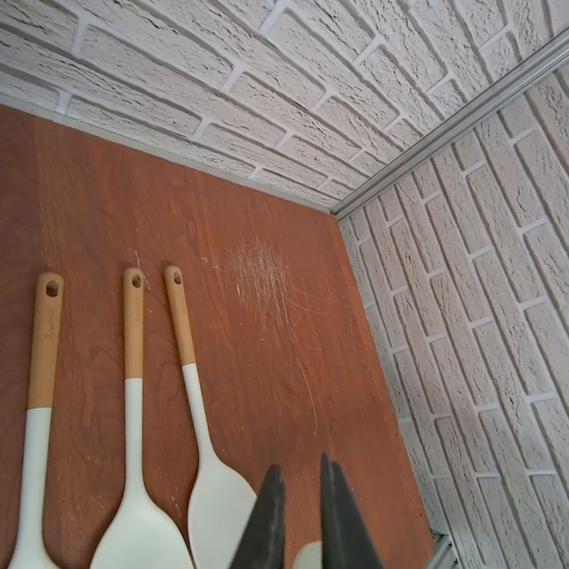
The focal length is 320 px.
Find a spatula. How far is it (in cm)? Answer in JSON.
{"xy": [222, 500], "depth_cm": 34.4}
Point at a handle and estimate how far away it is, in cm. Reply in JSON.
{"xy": [51, 285], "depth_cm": 31.0}
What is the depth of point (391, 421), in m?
0.652
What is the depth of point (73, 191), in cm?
38.3
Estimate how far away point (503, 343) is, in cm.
60.4
